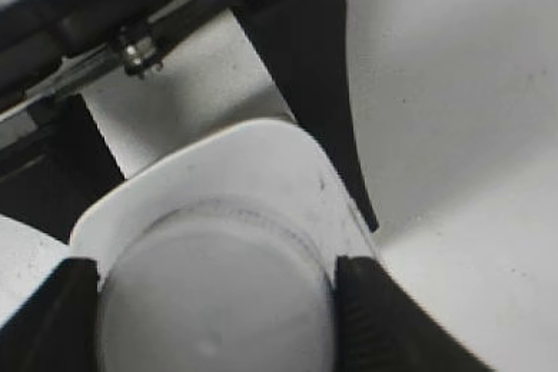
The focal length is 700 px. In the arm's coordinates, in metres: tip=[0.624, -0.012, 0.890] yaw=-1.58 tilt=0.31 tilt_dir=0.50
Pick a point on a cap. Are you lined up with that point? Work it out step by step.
Cap: pixel (213, 352)
Going straight down, the gripper lands at: (218, 310)
Gap right in the image ≈ 0.002 m
Gap up in the image ≈ 0.000 m
Image right, in the arm's axes = (cos(yaw), sin(yaw)) = (cos(-1.58), sin(-1.58)) = (-0.009, -1.000)
Image up, in the arm's axes = (-sin(yaw), cos(yaw)) = (1.000, -0.009)
Move = gap right × image right + gap up × image up = 0.002 × (-0.009, -1.000) + 0.000 × (1.000, -0.009) = (0.000, -0.002) m
Goal = tip + move = (0.624, -0.012) + (0.000, -0.002) = (0.624, -0.014) m
Length of the move = √(0.000² + (-0.002)²) = 0.002 m
Lined up (within 0.02 m)? 0.002 < 0.02, so yes
